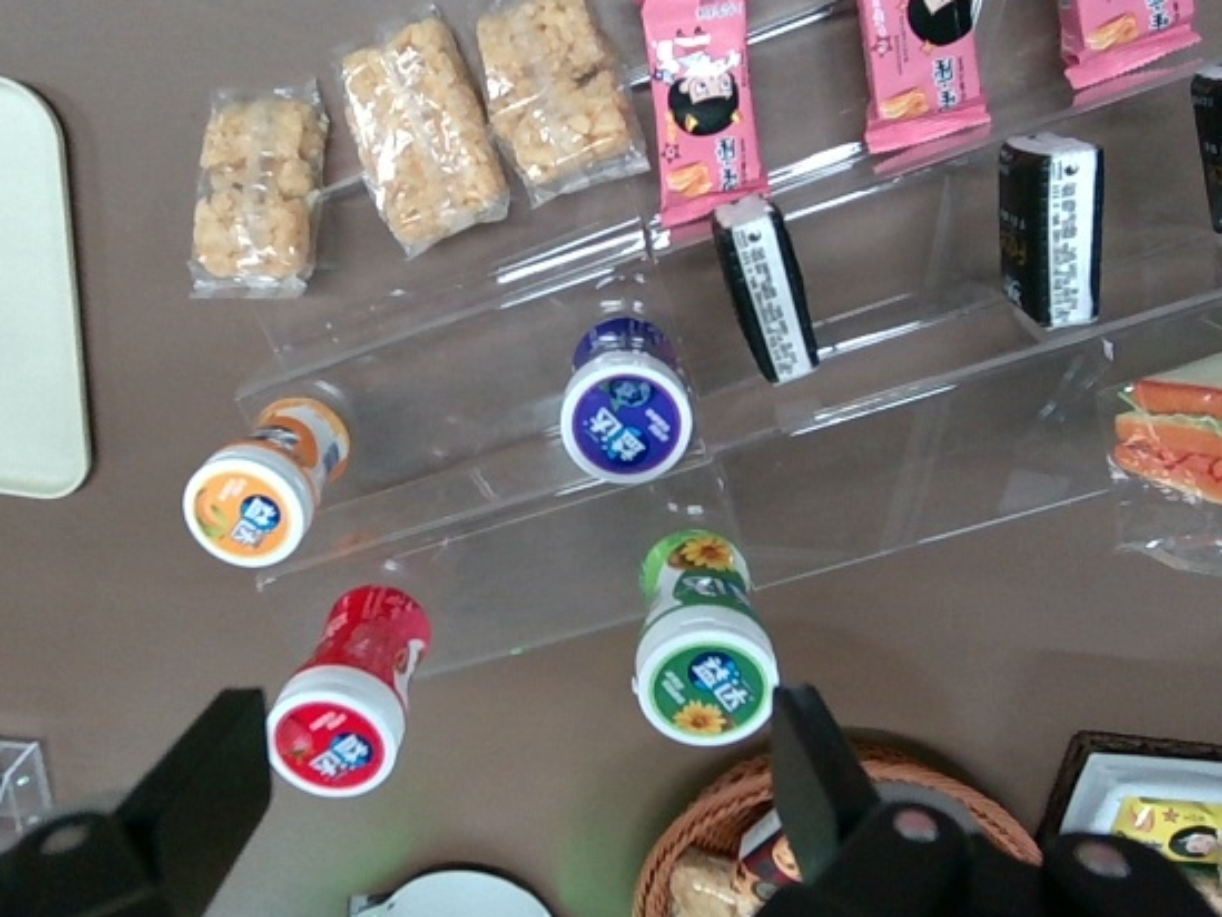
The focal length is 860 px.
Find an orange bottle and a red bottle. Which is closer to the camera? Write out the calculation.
Orange bottle: at (261, 486), depth ~ 37.6 cm
Red bottle: at (350, 699), depth ~ 34.0 cm
Comparison: 34.0 < 37.6
Closer to the camera: red bottle
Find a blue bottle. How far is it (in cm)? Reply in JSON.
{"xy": [626, 403], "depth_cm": 35.4}
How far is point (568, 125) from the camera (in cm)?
43.0
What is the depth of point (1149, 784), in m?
0.561
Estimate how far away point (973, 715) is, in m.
0.599
